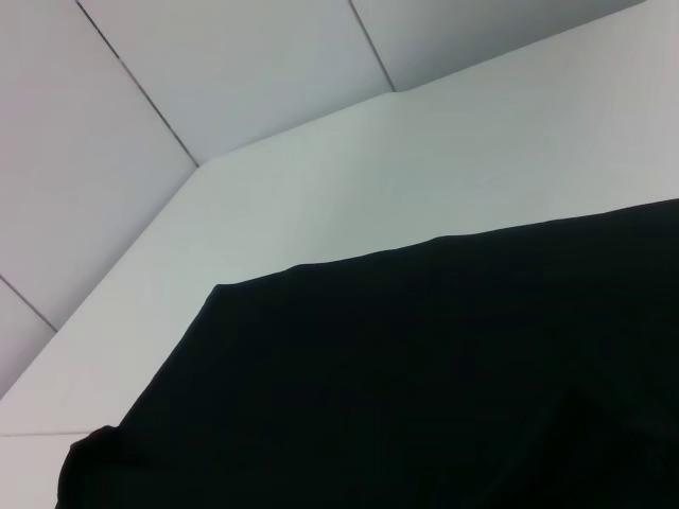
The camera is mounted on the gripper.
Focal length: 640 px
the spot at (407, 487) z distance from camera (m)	0.38
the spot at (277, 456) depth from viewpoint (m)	0.46
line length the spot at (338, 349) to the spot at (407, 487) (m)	0.16
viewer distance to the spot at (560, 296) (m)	0.44
